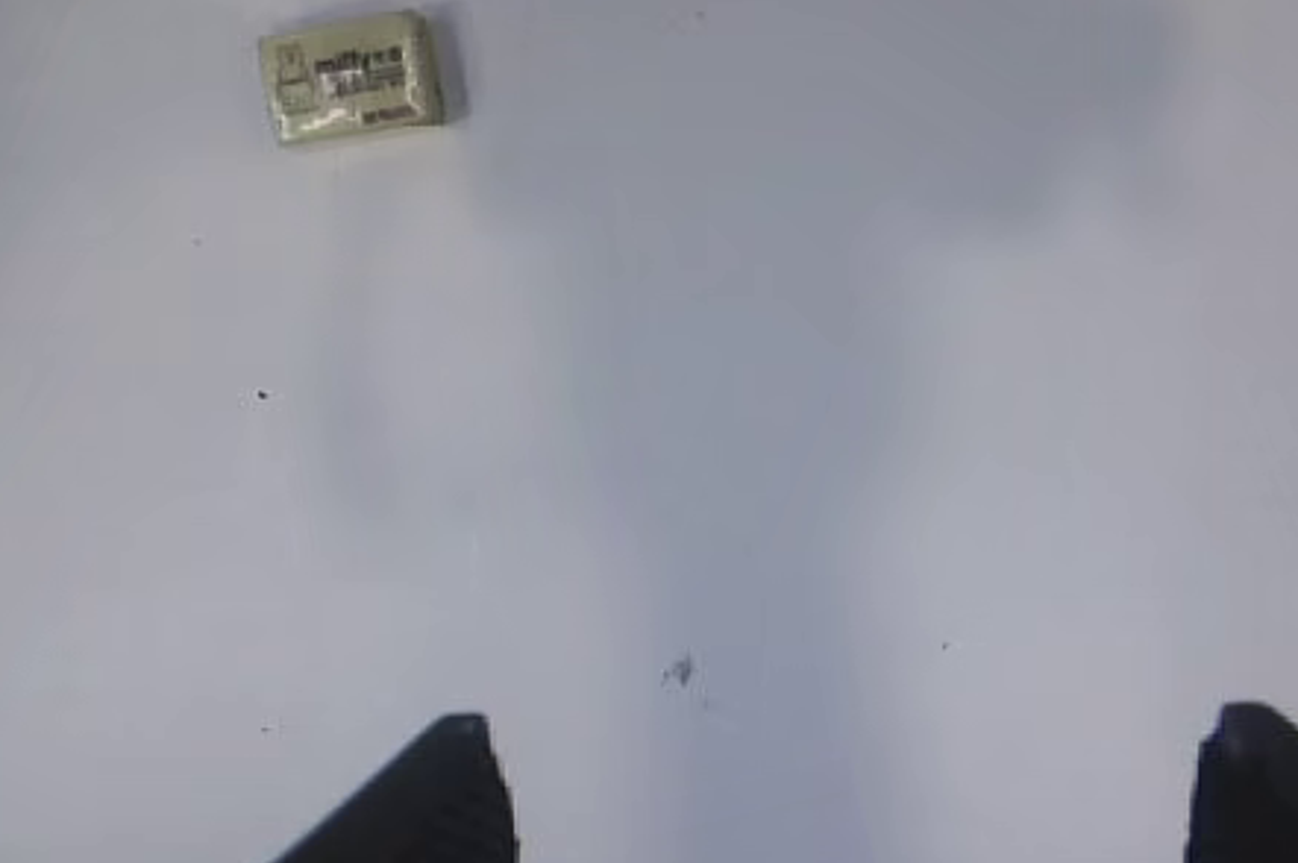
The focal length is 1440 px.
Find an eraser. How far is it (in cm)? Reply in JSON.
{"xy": [353, 71], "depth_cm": 28.8}
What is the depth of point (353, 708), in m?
0.32
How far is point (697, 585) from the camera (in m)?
0.31
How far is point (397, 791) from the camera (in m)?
0.10
